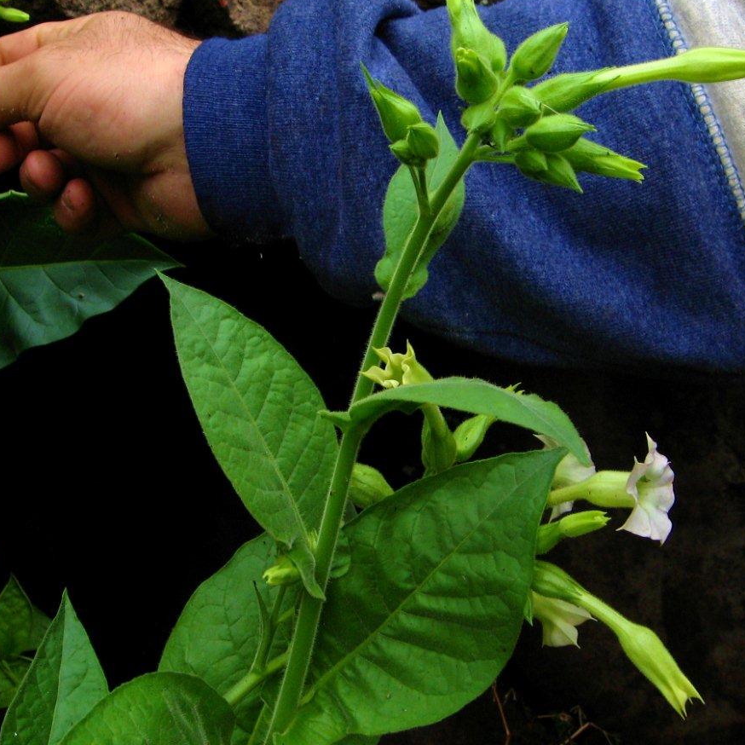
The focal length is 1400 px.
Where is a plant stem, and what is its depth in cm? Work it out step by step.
Position in the image: (349, 449)
Edge pixels: (270, 729), (471, 135)
Apparent size = sqrt((471 - 270)^2 + (729 - 135)^2) = 627 px
True size: about 19.4 cm
Depth = focal length * true size / apparent size = 1400 * 19.4 / 627 = 43.3 cm
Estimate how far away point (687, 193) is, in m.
0.578
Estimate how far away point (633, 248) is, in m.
0.599
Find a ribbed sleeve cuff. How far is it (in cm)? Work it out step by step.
Position in the image: (232, 138)
Edge pixels: (219, 40), (243, 239)
Apparent size = sqrt((243 - 219)^2 + (239 - 40)^2) = 200 px
True size: about 9.2 cm
Depth = focal length * true size / apparent size = 1400 * 9.2 / 200 = 64.4 cm
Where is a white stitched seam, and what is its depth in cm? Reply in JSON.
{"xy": [737, 186], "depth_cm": 57.3}
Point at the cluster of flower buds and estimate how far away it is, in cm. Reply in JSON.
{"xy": [559, 95], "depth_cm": 42.1}
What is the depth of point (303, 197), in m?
0.625
